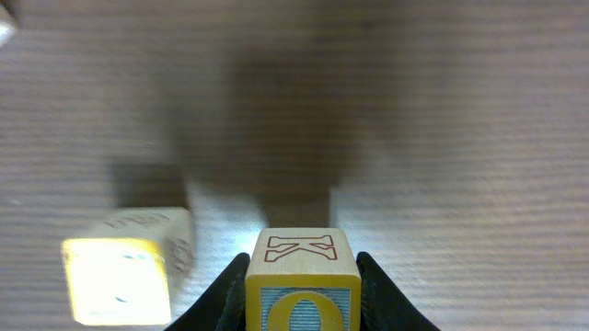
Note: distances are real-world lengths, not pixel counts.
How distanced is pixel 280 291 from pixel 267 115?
6.7 centimetres

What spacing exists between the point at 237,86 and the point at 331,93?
0.118ft

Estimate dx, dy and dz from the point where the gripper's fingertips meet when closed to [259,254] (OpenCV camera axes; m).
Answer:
(-0.009, -0.010, -0.013)

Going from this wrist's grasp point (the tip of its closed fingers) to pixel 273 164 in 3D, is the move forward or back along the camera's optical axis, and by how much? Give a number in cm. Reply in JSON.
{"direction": "forward", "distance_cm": 2.5}

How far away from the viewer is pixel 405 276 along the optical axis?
13.2 centimetres

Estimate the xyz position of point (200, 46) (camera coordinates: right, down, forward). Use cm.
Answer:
(-3.6, -4.5, 11.1)

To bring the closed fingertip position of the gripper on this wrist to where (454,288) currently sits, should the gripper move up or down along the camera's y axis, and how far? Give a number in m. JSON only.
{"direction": "down", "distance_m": 0.021}

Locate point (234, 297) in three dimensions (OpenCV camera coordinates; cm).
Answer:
(-1.6, 3.3, 7.4)

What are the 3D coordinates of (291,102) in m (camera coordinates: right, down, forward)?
(-0.002, -0.024, 0.116)

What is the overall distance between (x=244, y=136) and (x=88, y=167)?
0.209 ft

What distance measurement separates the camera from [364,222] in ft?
0.41

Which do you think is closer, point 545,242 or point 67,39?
point 67,39

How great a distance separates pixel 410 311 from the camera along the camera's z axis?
0.06 metres

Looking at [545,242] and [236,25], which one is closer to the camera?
[236,25]

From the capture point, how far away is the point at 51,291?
12.8 centimetres

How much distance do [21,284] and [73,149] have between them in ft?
0.21

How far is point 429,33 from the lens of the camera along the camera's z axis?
0.368 feet

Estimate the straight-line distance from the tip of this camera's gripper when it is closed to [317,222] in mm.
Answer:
33

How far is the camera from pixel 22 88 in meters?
0.11

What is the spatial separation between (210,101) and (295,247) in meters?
0.07

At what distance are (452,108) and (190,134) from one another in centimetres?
10.4

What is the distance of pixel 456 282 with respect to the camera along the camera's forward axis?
13.3cm

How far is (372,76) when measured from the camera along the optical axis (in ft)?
0.38

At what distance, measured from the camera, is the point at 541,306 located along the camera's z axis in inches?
5.37
